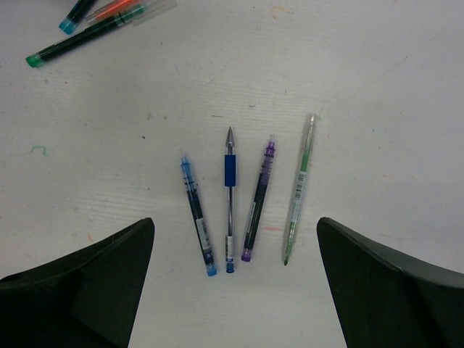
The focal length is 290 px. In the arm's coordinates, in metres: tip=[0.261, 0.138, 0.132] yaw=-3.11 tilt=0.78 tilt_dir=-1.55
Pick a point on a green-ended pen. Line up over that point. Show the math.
Green-ended pen: at (293, 217)
Where the gripper would land: (235, 185)
Gap right in the picture ≈ 0.054 m
Gap up in the picture ≈ -0.029 m
Picture right, in the arm's axes = (cos(yaw), sin(yaw)) = (cos(-3.11), sin(-3.11)) = (-1.000, -0.032)
Picture up, in the arm's axes = (-sin(yaw), cos(yaw)) = (0.032, -1.000)
Move = gap right × picture right + gap up × picture up = 0.054 × (-1.000, -0.032) + (-0.029) × (0.032, -1.000) = (-0.055, 0.027) m
Target = tip + move = (0.261, 0.138) + (-0.055, 0.027) = (0.206, 0.165) m
Distance to move = √((-0.055)² + 0.027²) = 0.061 m
Lined up before moving (within 0.02 m)? 0.061 ≥ 0.02, so no
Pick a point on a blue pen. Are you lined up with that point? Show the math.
Blue pen: at (191, 186)
Where the gripper would land: (235, 185)
Gap right in the picture ≈ -0.041 m
Gap up in the picture ≈ -0.001 m
Picture right, in the arm's axes = (cos(yaw), sin(yaw)) = (cos(-3.11), sin(-3.11)) = (-1.000, -0.032)
Picture up, in the arm's axes = (-sin(yaw), cos(yaw)) = (0.032, -1.000)
Move = gap right × picture right + gap up × picture up = -0.041 × (-1.000, -0.032) + (-0.001) × (0.032, -1.000) = (0.041, 0.002) m
Target = tip + move = (0.261, 0.138) + (0.041, 0.002) = (0.302, 0.140) m
Distance to move = √(0.041² + 0.002²) = 0.041 m
Lined up (within 0.02 m)? 0.041 ≥ 0.02, so no
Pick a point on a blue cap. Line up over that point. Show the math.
Blue cap: at (67, 25)
Where the gripper would land: (235, 185)
Gap right in the picture ≈ -0.146 m
Gap up in the picture ≈ 0.141 m
Picture right, in the arm's axes = (cos(yaw), sin(yaw)) = (cos(-3.11), sin(-3.11)) = (-1.000, -0.032)
Picture up, in the arm's axes = (-sin(yaw), cos(yaw)) = (0.032, -1.000)
Move = gap right × picture right + gap up × picture up = -0.146 × (-1.000, -0.032) + 0.141 × (0.032, -1.000) = (0.151, -0.136) m
Target = tip + move = (0.261, 0.138) + (0.151, -0.136) = (0.412, 0.002) m
Distance to move = √(0.151² + (-0.136)²) = 0.203 m
Lined up before moving (within 0.02 m)? 0.203 ≥ 0.02, so no
